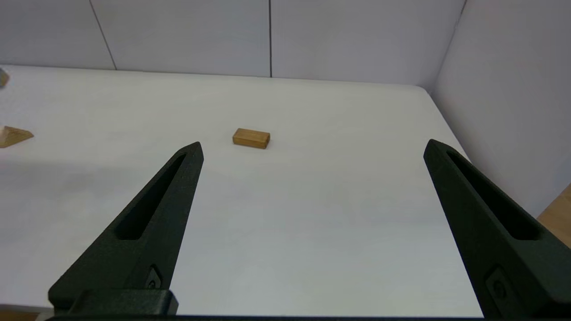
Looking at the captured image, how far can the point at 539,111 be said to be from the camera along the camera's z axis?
14.72 inches

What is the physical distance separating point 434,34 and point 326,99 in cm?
25.7

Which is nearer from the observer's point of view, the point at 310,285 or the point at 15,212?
the point at 310,285

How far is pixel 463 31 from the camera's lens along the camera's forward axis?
1.805ft

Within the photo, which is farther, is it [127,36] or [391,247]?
[127,36]

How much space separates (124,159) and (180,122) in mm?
125

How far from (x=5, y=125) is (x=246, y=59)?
0.475 m

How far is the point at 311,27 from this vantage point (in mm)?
600

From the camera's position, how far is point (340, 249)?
339 millimetres

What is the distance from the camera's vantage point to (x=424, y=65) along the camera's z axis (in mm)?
636

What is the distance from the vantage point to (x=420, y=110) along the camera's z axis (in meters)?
0.591

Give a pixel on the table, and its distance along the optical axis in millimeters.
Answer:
[262,196], 402 millimeters

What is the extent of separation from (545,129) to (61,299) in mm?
489

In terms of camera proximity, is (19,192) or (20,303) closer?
(20,303)

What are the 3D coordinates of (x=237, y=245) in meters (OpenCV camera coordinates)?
(-0.058, 0.099, 0.342)

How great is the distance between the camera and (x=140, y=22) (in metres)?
0.619

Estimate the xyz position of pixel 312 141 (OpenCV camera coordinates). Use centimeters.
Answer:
(4.6, -3.6, 50.4)

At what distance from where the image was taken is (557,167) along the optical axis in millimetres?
347
